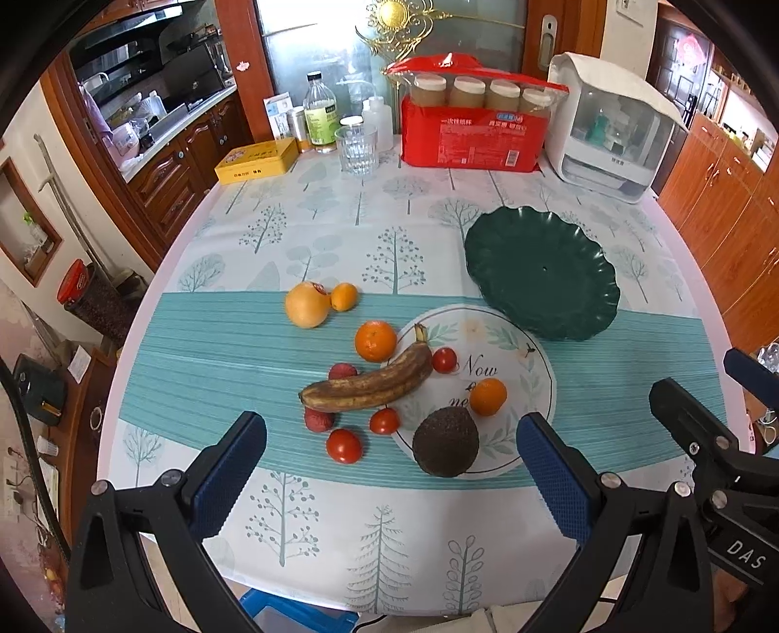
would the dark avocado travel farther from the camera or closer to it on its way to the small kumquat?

farther

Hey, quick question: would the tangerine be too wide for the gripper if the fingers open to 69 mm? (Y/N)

N

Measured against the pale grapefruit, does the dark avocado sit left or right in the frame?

right

